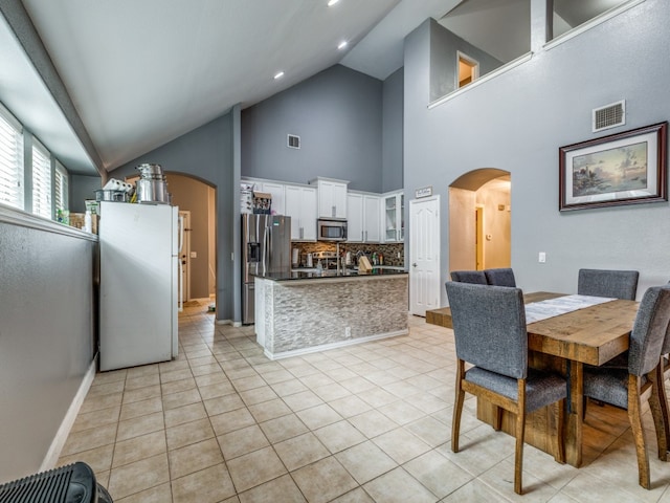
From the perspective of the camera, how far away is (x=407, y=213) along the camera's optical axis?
19.4ft

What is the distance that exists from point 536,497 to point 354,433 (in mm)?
1022

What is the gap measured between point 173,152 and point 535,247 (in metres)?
5.49

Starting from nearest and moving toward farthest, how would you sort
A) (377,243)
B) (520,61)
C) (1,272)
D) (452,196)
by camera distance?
(1,272)
(520,61)
(452,196)
(377,243)

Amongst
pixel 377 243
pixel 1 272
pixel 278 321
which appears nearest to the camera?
pixel 1 272

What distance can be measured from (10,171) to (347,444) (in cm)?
308

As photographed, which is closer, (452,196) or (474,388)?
(474,388)

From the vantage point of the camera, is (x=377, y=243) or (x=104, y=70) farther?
(x=377, y=243)

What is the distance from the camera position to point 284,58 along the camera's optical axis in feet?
13.4

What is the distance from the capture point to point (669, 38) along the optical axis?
303 centimetres

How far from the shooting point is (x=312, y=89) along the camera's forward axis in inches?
252

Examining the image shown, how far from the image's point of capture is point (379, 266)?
7.04 meters

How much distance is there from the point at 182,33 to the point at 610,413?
426cm

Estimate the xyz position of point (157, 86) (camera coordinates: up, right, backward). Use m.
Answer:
(1.52, -1.64, -2.91)

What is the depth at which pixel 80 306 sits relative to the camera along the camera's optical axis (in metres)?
2.62

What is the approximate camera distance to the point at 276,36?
3350 mm

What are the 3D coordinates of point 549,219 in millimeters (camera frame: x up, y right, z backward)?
(399, 2673, -3936)

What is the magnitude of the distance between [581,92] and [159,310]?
5331mm

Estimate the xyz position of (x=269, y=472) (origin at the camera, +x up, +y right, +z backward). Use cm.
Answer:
(-122, -36, -174)

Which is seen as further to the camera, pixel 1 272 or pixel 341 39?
pixel 341 39

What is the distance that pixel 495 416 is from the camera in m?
2.13

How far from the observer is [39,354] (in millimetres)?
1666

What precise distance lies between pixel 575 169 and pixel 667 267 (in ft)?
4.39
